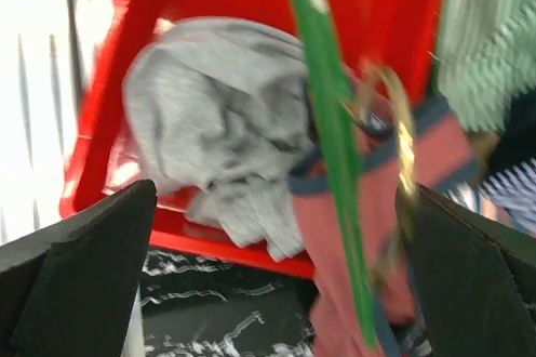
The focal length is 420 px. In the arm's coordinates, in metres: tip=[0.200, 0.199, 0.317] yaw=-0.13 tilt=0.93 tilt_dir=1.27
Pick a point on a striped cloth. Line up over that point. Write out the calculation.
Striped cloth: at (531, 20)
Where the gripper would land: (222, 166)
Gap right in the picture ≈ 0.341 m
Gap up in the picture ≈ 0.153 m
Picture right, in the arm's axes = (cos(yaw), sin(yaw)) = (cos(-0.13), sin(-0.13)) = (0.992, -0.130)
Picture up, in the arm's axes = (-sin(yaw), cos(yaw)) = (0.130, 0.992)
Move = gap right × picture right + gap up × picture up = 0.341 × (0.992, -0.130) + 0.153 × (0.130, 0.992) = (0.358, 0.107) m
New position = tip + move = (0.200, 0.199) + (0.358, 0.107) = (0.558, 0.306) m
Length of the move = √(0.358² + 0.107²) = 0.374 m
Lined up to begin with (within 0.02 m)? 0.374 ≥ 0.02, so no
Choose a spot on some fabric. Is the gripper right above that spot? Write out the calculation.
Fabric: at (216, 107)
Where the gripper would land: (222, 166)
Gap right in the picture ≈ -0.003 m
Gap up in the picture ≈ 0.052 m
Picture right, in the arm's axes = (cos(yaw), sin(yaw)) = (cos(-0.13), sin(-0.13)) = (0.992, -0.130)
Picture up, in the arm's axes = (-sin(yaw), cos(yaw)) = (0.130, 0.992)
Move = gap right × picture right + gap up × picture up = -0.003 × (0.992, -0.130) + 0.052 × (0.130, 0.992) = (0.004, 0.052) m
New position = tip + move = (0.200, 0.199) + (0.004, 0.052) = (0.204, 0.251) m
Length of the move = √(0.004² + 0.052²) = 0.052 m
Lined up (within 0.02 m)? 0.052 ≥ 0.02, so no
